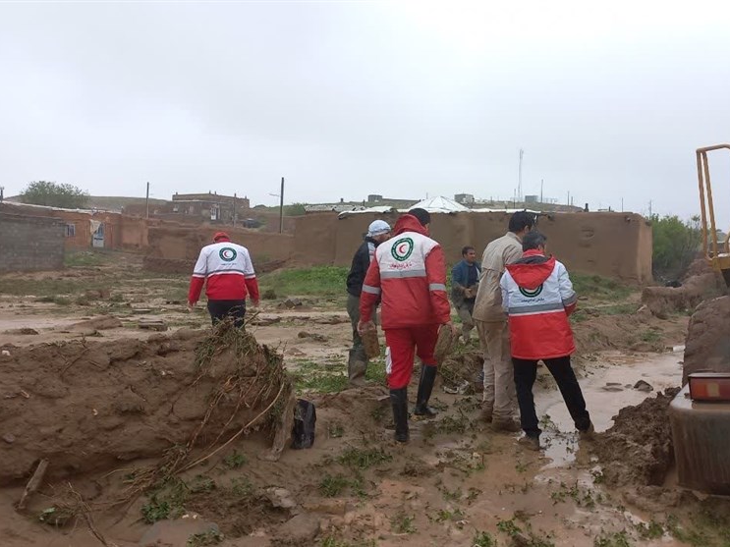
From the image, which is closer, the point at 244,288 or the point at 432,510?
the point at 432,510

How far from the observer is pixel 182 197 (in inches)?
2683

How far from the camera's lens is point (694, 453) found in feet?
11.2

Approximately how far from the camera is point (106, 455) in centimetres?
373

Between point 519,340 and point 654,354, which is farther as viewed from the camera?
point 654,354

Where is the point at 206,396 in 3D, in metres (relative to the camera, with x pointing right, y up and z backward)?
(-0.97, -0.75, -4.17)

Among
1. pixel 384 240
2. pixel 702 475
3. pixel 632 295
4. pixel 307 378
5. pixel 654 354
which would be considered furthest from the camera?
pixel 632 295

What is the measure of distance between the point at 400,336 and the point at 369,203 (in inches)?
2207

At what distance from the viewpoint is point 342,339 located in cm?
1106

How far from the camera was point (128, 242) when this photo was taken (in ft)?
139

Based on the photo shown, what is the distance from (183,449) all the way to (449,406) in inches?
116

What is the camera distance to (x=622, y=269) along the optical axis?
871 inches

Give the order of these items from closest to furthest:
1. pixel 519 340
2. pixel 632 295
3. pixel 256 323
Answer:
1. pixel 519 340
2. pixel 256 323
3. pixel 632 295

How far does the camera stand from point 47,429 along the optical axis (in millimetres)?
3557

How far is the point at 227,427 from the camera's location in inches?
165

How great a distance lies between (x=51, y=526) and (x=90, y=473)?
16.8 inches

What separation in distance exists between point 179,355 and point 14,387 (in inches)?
37.7

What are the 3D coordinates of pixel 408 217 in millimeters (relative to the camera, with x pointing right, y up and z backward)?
(335, 434, -5304)

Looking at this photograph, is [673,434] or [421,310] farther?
[421,310]

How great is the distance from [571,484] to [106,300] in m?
15.6

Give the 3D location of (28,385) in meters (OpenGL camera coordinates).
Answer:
(-1.79, -0.60, -3.62)

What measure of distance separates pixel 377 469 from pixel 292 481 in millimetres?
639

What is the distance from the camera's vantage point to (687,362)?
184 inches
